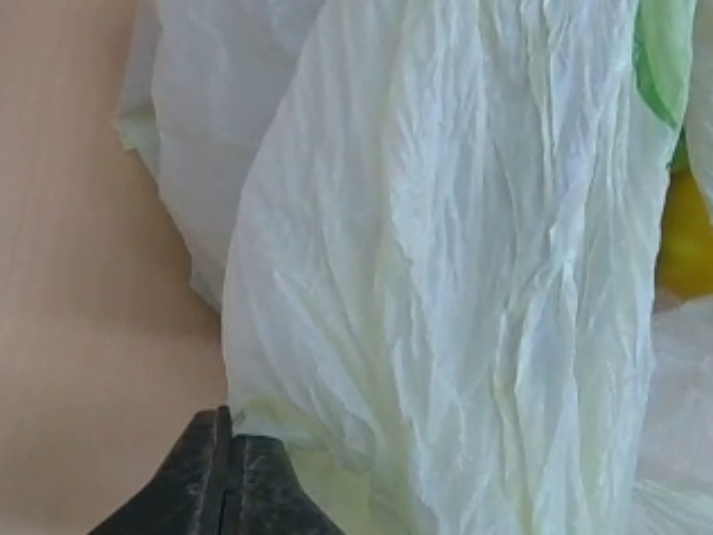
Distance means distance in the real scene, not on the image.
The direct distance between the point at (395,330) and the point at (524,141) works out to 1.5 in.
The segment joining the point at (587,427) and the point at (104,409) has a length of 6.1 in.
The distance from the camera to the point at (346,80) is 5.8 in.
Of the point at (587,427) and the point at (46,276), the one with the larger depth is the point at (46,276).
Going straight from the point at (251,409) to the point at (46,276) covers 5.1 in.
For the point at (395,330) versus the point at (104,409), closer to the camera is the point at (395,330).
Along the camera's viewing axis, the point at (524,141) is 5.8 in out.
